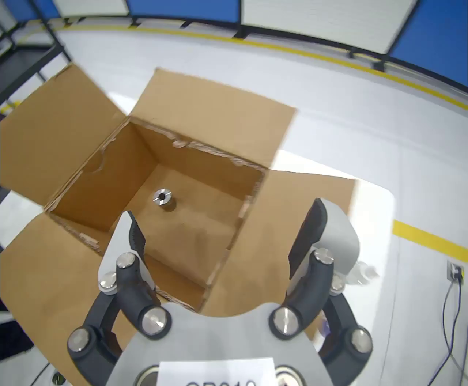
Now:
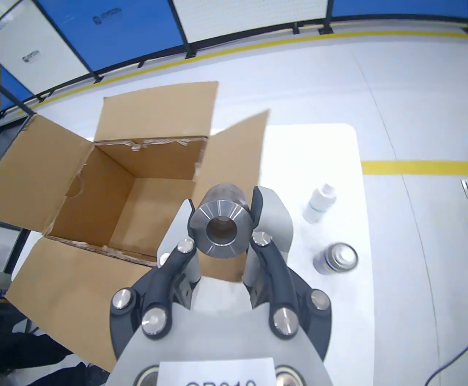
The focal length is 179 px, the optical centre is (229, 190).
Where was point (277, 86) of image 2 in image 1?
[314, 104]
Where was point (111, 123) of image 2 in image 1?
[157, 102]
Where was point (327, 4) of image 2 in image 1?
[390, 42]
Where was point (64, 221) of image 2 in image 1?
[72, 198]
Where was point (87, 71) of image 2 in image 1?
[126, 10]
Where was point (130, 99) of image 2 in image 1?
[188, 85]
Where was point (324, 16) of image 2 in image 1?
[382, 52]
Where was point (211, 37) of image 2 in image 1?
[266, 27]
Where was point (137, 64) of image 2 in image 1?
[181, 23]
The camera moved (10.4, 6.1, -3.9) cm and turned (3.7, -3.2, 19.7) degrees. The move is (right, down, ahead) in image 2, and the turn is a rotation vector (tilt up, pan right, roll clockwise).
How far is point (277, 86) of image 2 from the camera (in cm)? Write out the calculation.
In image 1: (314, 104)
Lens distortion: small
Without the rotation = (314, 104) rotated by (-3.7, 3.2, -19.7) degrees = (291, 91)
Parallax in x = 291 - 277 = 14 px
Pixels from centre = 291 - 229 = 62 px
Depth = (focal length * move right - pixels from centre * move ahead) / parallax = (179 * 10.4 - 62 * (-3.9)) / 14 = (1861.6 - (-241.8)) / 14 = 2103.4 / 14 = 150.2 cm
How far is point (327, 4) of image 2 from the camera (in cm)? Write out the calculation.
In image 1: (390, 42)
Lens distortion: too large to triangulate
Depth by eye ~ 153.4 cm
